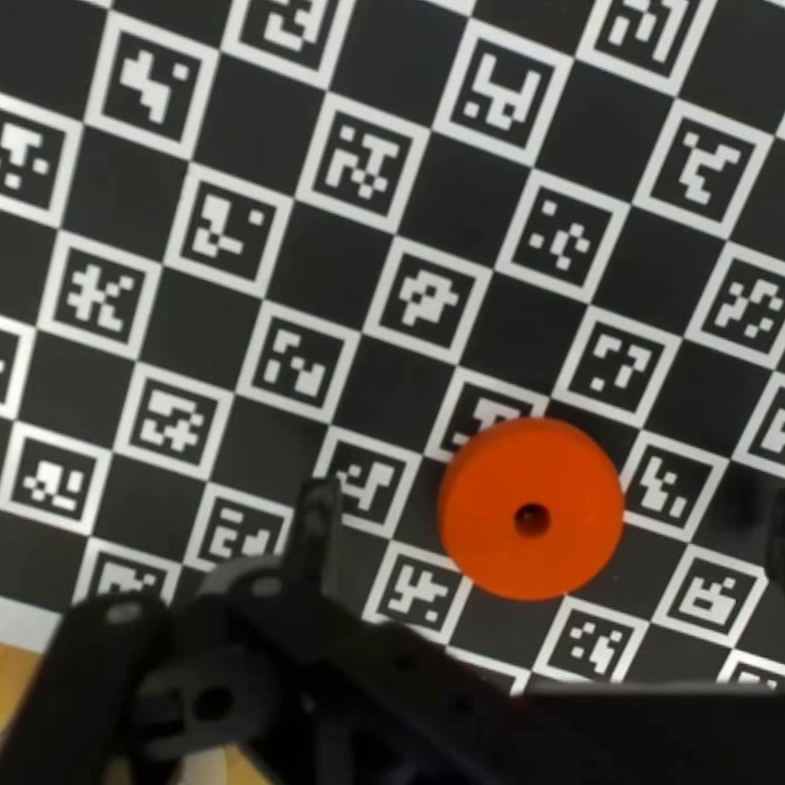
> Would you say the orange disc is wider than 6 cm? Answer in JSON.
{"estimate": false}
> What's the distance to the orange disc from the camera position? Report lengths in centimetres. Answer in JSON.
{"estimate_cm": 15.9}
